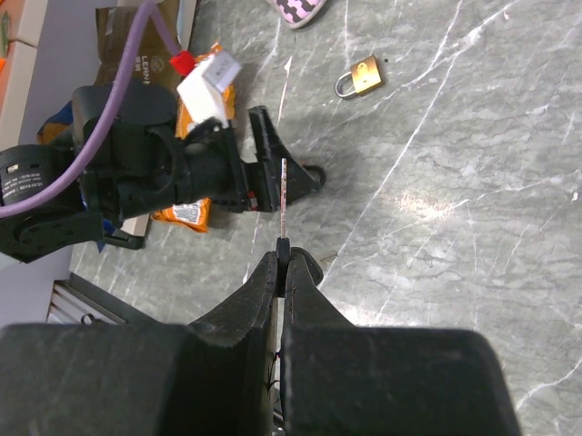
the brass padlock actual length: 6.0 cm
the brass padlock distance to camera: 41.2 cm
